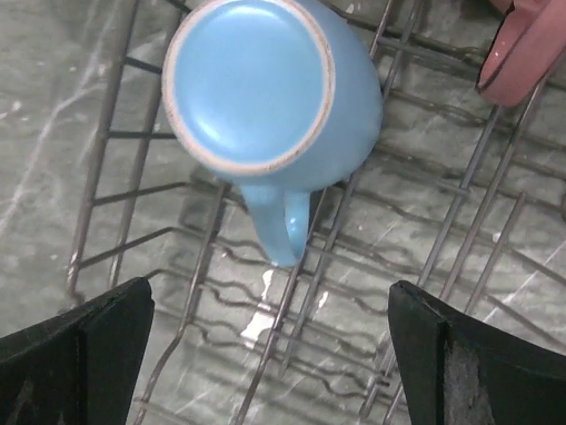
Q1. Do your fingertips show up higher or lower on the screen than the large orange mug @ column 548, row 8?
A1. lower

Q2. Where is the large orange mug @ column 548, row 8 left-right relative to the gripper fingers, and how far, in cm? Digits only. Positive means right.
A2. +8.8

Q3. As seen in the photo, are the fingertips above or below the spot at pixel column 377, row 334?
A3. above

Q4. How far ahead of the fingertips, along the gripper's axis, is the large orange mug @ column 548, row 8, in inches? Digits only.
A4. 2.5

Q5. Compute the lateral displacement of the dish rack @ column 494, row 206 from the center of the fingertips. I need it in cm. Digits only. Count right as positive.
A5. +11.6

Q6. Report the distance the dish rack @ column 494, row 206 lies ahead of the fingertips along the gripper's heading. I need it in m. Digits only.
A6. 0.082

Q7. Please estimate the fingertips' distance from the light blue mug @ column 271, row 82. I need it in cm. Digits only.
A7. 6.6

